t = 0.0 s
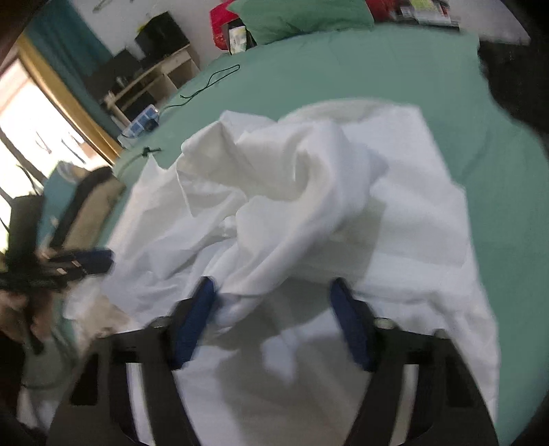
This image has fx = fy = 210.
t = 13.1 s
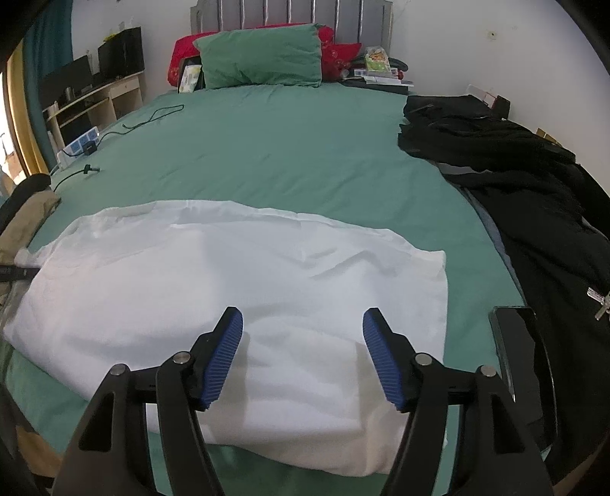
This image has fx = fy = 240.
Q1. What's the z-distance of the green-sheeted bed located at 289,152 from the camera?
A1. About 359 millimetres.

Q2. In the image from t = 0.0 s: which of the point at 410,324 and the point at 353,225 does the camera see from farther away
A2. The point at 353,225.

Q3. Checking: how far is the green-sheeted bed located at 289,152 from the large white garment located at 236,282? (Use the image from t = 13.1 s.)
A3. About 268 millimetres apart.

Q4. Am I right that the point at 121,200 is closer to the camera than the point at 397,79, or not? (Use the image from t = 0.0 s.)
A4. No

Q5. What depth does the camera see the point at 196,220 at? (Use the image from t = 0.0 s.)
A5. It's about 187 millimetres away.

